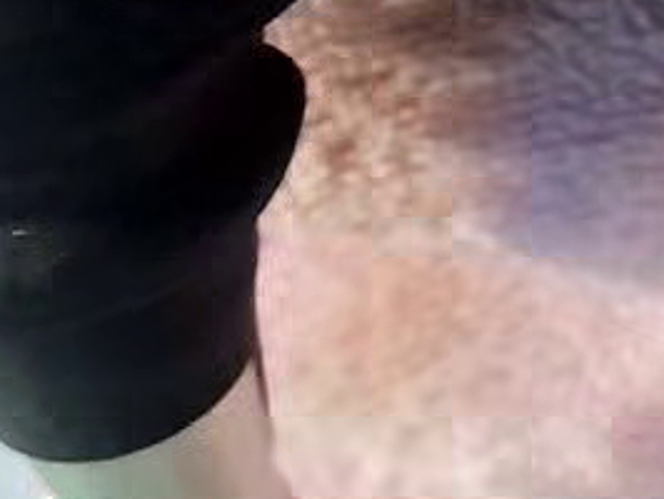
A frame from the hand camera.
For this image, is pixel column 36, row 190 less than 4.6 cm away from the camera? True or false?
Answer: False.
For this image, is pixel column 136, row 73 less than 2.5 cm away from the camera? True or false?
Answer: False.
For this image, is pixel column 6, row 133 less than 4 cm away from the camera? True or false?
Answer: False.
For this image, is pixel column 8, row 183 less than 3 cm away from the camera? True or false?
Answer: False.
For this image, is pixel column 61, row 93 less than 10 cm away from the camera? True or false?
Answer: True.
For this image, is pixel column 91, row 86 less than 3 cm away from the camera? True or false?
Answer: False.
